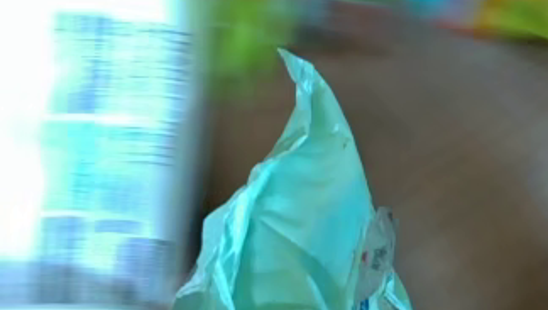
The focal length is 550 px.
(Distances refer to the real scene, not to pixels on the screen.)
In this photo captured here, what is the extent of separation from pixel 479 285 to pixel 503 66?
0.076 metres

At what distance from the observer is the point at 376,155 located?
0.165 m

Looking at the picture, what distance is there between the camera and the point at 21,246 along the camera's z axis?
0.446 feet

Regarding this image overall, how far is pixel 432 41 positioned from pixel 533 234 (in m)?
0.084

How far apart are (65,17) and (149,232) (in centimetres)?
5.6

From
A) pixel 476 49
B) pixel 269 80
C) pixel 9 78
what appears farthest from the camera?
pixel 476 49

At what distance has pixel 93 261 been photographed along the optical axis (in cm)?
14.2

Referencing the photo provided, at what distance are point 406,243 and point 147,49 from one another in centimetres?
9.8

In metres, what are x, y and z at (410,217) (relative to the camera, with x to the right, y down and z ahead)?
(0.044, 0.020, 0.173)

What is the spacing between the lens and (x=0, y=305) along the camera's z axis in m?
0.137

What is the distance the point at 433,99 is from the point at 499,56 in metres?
0.029

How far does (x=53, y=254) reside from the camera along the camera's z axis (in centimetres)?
13.9

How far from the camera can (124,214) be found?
14.3 cm

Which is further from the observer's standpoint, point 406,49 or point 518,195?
point 518,195

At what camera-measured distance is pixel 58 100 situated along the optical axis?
0.438ft

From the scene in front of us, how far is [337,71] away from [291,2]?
23 millimetres

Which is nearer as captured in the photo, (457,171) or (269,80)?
(269,80)

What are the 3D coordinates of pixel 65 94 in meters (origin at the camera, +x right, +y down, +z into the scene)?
(-0.049, -0.014, 0.134)

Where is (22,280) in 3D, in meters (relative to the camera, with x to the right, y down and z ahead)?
(-0.061, 0.031, 0.137)

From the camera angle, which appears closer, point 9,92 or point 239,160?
point 9,92

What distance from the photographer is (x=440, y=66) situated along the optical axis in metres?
0.169

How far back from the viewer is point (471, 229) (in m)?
0.183

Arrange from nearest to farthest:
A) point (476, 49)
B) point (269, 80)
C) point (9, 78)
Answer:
point (9, 78) < point (269, 80) < point (476, 49)
